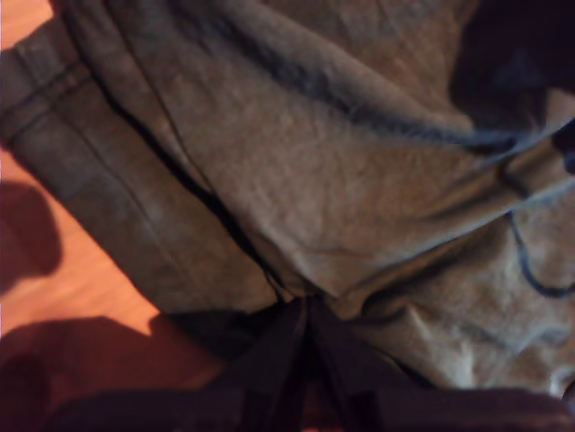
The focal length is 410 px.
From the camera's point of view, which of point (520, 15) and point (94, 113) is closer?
point (94, 113)

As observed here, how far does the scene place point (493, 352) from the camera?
0.147 m

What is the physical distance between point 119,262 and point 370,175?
8.2cm

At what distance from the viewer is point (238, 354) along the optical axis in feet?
0.397

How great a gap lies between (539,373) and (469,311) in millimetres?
46

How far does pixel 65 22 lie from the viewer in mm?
103

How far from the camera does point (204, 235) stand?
0.386ft

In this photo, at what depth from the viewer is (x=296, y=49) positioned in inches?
4.62

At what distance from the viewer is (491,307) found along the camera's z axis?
14.2 cm

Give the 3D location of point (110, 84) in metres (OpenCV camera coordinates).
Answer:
(-0.049, -0.037, 0.107)

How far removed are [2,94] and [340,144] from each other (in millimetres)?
92

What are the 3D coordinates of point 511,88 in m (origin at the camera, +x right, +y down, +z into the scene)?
(0.079, -0.050, 0.151)

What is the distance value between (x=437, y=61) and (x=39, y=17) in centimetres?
12.1

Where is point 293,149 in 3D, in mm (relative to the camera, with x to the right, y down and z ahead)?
(-1, -23, 127)

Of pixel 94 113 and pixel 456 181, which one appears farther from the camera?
pixel 456 181

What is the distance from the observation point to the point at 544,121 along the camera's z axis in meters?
0.150

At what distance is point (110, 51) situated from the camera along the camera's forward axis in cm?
10.5

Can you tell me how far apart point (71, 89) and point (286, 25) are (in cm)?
6.0

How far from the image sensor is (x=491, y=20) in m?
0.147

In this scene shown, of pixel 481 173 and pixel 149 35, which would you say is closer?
pixel 149 35

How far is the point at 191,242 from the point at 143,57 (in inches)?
2.02
